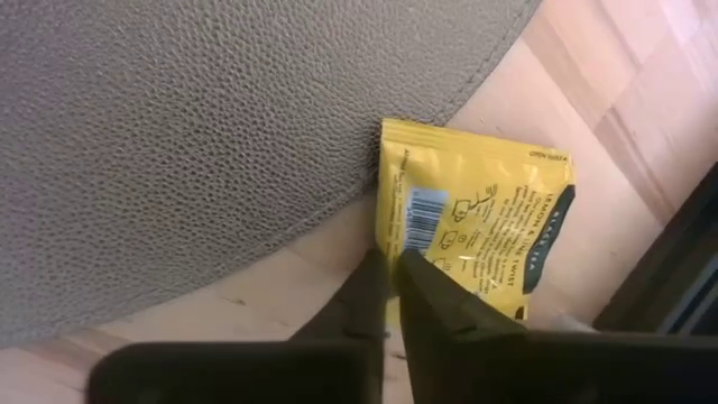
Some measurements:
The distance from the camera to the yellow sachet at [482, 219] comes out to 112 millimeters.
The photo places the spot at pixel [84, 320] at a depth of 89 millimeters.
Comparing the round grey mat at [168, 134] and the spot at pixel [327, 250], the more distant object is the spot at pixel [327, 250].
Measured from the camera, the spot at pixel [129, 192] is 85 millimeters away.
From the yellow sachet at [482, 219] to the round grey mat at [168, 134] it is 89 millimeters.
